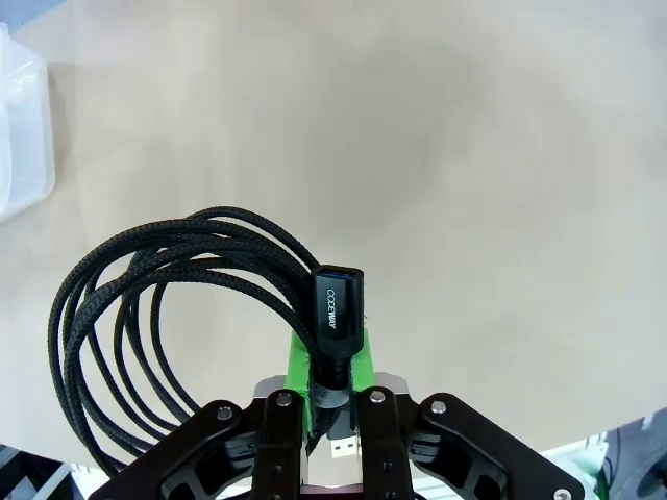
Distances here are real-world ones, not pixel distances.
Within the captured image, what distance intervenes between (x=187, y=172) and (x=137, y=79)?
0.115 m

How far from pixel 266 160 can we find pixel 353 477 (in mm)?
341

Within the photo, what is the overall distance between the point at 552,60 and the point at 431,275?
251 millimetres

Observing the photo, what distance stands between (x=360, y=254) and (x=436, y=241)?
0.226 ft

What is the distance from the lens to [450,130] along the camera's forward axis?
0.310m

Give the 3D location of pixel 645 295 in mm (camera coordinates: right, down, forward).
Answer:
(364, 45, 328)

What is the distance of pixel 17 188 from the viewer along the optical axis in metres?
0.257

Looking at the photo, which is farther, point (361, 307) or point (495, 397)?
point (495, 397)

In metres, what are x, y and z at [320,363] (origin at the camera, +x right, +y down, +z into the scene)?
(-0.004, 0.039, 0.135)

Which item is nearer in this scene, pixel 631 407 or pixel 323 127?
pixel 323 127

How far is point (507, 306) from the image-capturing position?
0.334m

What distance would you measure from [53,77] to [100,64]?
0.237ft

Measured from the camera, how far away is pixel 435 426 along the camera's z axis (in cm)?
9.4

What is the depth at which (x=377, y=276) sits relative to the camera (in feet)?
1.091

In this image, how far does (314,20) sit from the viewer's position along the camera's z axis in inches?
11.70

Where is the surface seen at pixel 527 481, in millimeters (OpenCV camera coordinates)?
(47, 55, 71)

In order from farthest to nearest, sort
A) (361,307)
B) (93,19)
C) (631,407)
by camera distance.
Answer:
1. (631,407)
2. (93,19)
3. (361,307)

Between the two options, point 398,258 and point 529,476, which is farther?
point 398,258

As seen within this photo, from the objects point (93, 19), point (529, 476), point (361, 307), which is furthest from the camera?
point (93, 19)

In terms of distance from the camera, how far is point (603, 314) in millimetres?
333

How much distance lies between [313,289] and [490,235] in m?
0.252

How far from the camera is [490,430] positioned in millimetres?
90

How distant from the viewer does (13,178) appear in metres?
0.248
